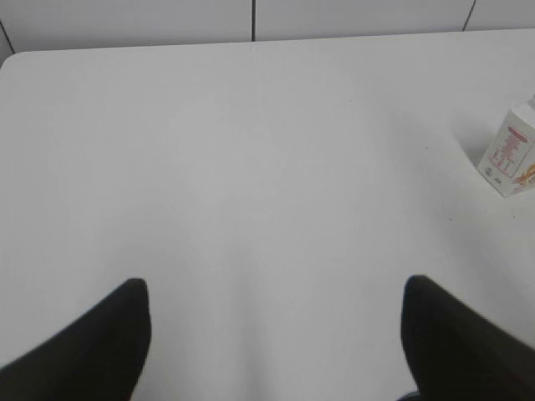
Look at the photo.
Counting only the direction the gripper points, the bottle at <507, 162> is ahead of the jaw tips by 30.0 centimetres.
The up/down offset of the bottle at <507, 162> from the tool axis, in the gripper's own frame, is 5.1 centimetres down.
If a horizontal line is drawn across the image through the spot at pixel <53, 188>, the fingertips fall below it.
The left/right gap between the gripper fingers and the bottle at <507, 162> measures 23.6 centimetres to the right.
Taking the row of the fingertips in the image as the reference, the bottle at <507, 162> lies above it.
